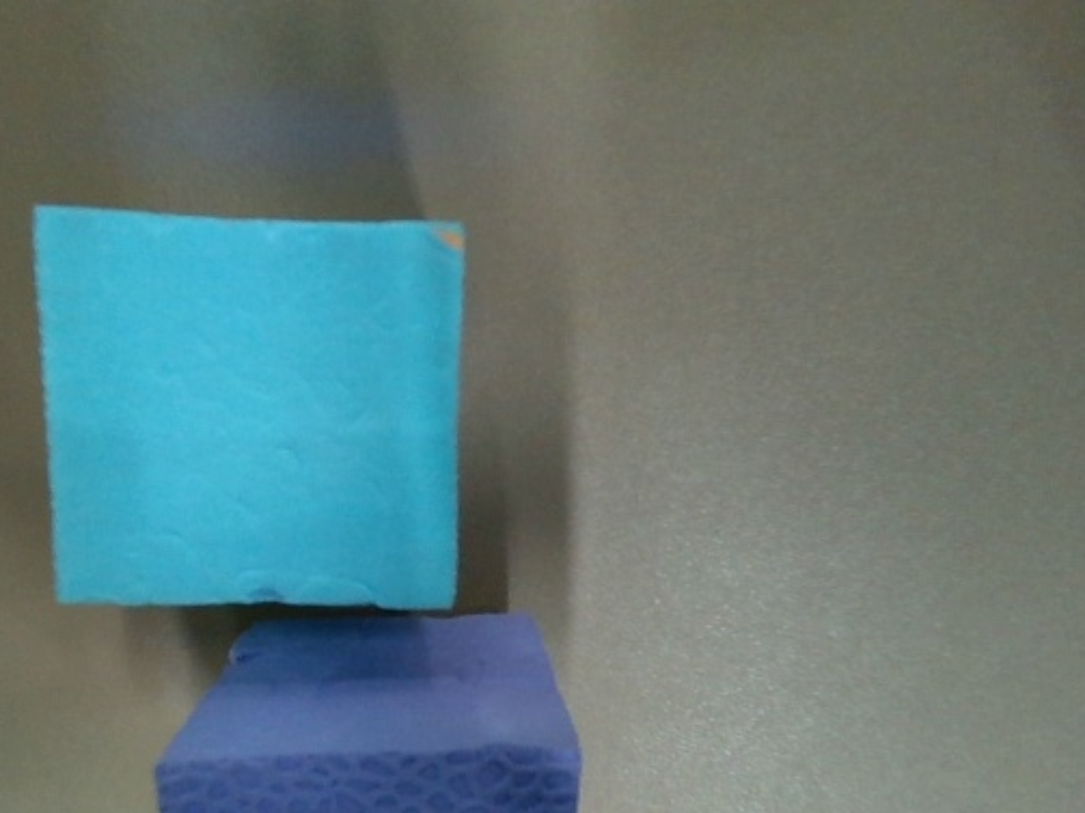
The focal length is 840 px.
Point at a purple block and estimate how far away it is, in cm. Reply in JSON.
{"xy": [369, 786], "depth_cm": 11.6}
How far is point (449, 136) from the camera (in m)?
0.172
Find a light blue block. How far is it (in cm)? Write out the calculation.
Position in the image: (251, 376)
Edge pixels: (46, 404), (456, 413)
Span in pixels = sqrt((456 - 46)^2 + (413 - 404)^2) = 410 px
True span ≈ 6.1 cm
Depth = focal length * true span / span in pixels = 840 * 6.1 / 410 = 12.5 cm
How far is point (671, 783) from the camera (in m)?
0.198
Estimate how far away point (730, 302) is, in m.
0.175
